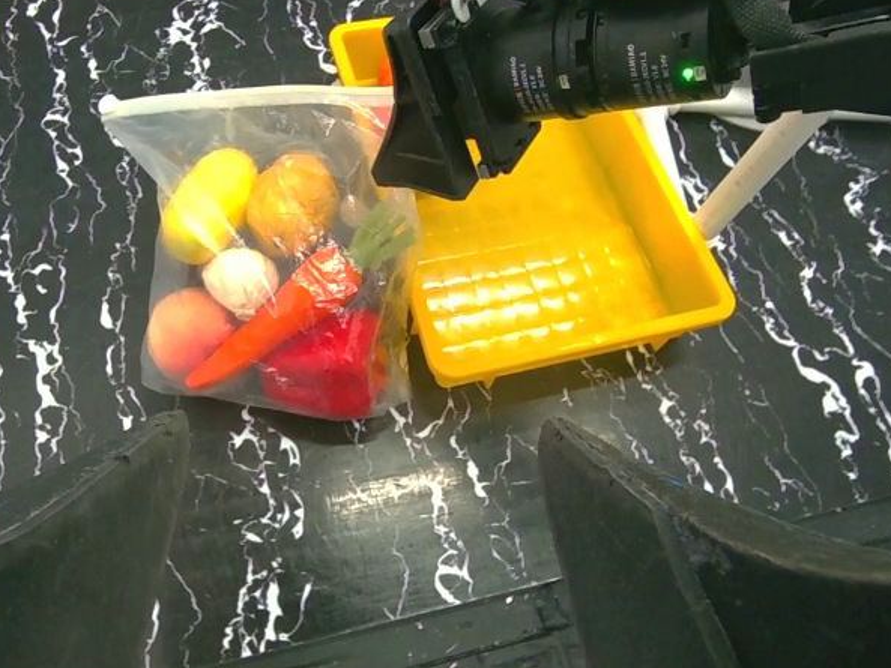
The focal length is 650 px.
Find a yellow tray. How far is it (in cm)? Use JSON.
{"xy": [570, 272], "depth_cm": 57.6}
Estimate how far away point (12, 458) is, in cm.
48.8
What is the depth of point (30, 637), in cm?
8.2
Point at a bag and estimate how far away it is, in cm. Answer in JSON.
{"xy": [277, 321], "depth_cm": 44.6}
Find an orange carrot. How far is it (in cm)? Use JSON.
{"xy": [322, 287], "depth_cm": 44.8}
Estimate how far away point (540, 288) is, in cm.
56.8
